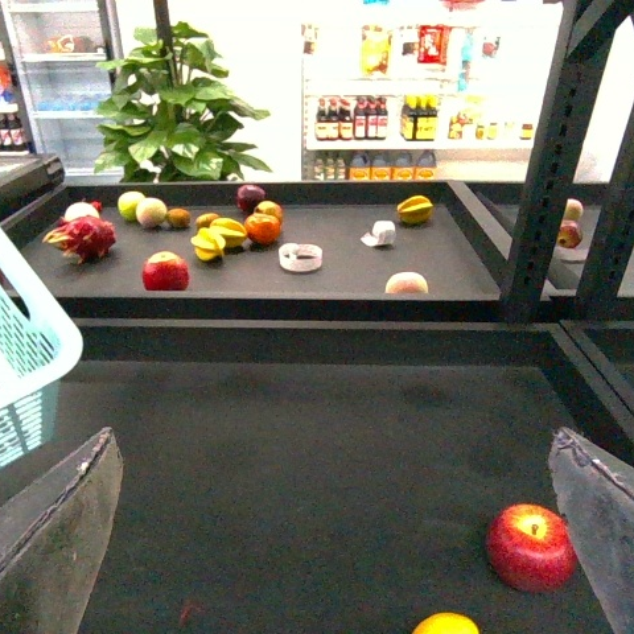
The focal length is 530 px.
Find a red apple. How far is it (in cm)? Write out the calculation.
Location: (531, 544)
Edge pixels: (531, 503), (531, 592)
Apparent size = 592 - 503 = 89 px
Real size: about 8.1 cm
Depth = focal length * real size / apparent size = 530 * 8.1 / 89 = 48.2 cm
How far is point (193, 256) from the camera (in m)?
1.233
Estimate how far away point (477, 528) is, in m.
0.578
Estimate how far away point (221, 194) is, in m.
1.570
